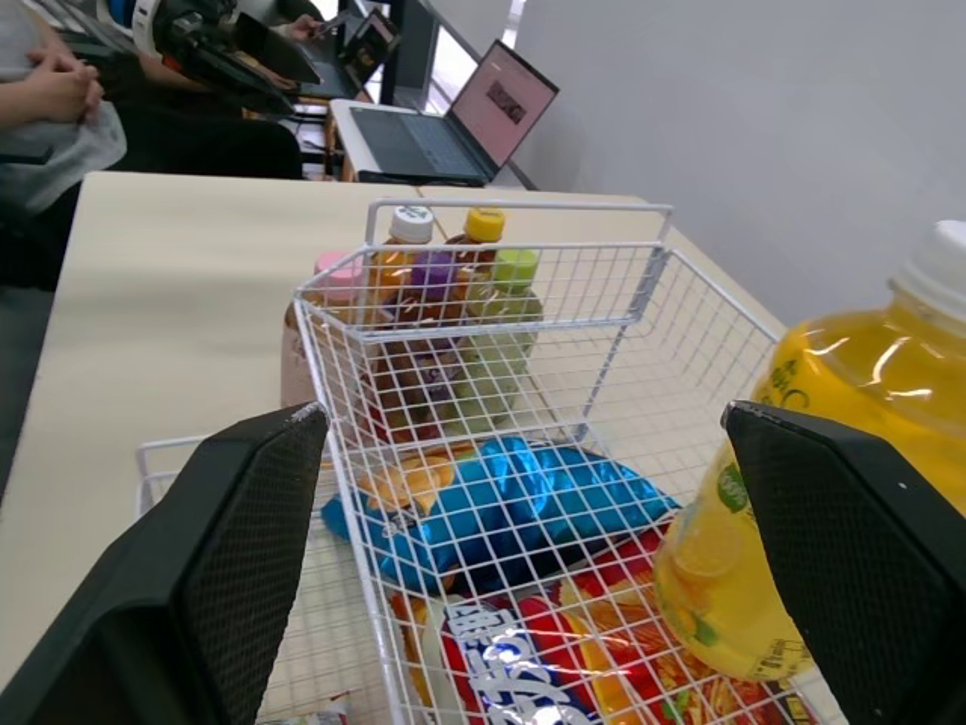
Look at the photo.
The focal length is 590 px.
Would sliding the yellow-capped bottle seen at (880, 370) leftward in the image start closing the horizontal gap to the purple cap seen at (438, 268)?
Yes.

If you stood facing the lens, would the purple cap seen at (438, 268) be on your right compared to the yellow-capped bottle seen at (880, 370)?
Yes.

Pulled directly away from the camera, would the purple cap seen at (438, 268) lead the way ahead of the yellow-capped bottle seen at (880, 370)?
Yes.

